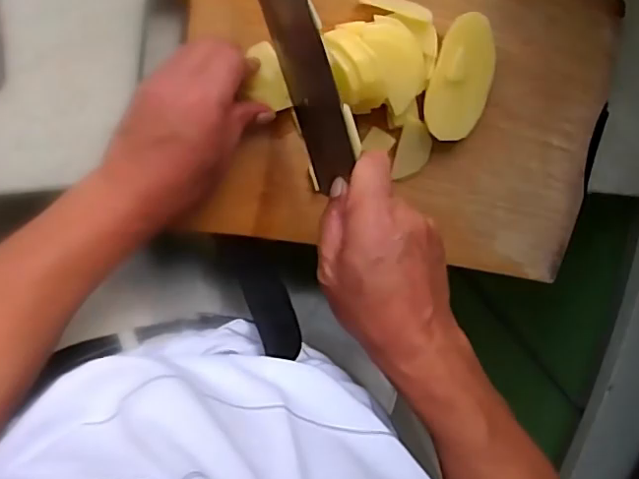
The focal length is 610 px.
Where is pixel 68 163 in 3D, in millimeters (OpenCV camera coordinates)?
(-200, -66, 461)

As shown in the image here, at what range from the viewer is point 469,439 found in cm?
35.7

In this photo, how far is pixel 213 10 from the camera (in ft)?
1.349

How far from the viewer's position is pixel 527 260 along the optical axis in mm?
565

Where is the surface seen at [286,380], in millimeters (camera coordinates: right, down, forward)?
(-18, 80, 338)

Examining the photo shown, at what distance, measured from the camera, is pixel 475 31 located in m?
0.440

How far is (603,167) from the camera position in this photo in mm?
548

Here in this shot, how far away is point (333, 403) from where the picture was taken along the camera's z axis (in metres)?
0.343

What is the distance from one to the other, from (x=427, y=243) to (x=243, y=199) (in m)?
0.162

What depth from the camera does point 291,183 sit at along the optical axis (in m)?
0.484

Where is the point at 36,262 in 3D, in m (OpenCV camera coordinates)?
(-0.162, 0.011, 0.322)

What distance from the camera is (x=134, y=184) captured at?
36.2 cm

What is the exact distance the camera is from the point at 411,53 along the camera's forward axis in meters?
0.429
